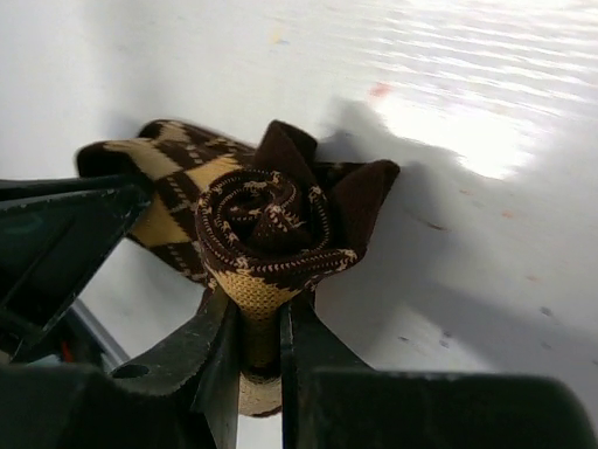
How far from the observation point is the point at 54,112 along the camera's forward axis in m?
0.343

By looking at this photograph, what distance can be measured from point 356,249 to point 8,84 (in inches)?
16.89

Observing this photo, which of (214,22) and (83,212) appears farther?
(83,212)

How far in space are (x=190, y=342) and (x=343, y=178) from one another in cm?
6.7

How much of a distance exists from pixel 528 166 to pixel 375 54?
5.4cm

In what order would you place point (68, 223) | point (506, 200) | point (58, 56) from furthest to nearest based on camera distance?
1. point (58, 56)
2. point (68, 223)
3. point (506, 200)

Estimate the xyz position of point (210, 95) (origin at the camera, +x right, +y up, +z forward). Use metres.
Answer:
(-0.038, 0.056, 0.198)

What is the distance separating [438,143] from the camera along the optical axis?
13.0cm

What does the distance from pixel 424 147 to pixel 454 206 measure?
19 mm

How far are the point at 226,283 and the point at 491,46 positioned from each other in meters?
0.087

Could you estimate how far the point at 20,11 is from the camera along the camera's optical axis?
33.8 cm

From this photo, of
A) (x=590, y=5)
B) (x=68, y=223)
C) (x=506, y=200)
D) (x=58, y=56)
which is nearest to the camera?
(x=590, y=5)

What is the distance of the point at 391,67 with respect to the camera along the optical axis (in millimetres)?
134

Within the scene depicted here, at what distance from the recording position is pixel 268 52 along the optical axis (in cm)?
16.7

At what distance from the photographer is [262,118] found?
0.588 ft

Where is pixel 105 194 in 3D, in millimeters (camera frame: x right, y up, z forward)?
(-89, 14, 208)

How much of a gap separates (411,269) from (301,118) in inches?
2.54

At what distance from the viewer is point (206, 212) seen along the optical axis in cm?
12.2

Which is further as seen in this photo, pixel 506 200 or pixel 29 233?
pixel 29 233

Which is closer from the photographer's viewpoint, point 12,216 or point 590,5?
point 590,5

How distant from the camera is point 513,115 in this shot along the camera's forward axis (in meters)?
0.114

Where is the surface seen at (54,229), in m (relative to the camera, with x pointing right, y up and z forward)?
(-0.113, -0.002, 0.206)

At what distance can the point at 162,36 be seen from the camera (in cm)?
21.3
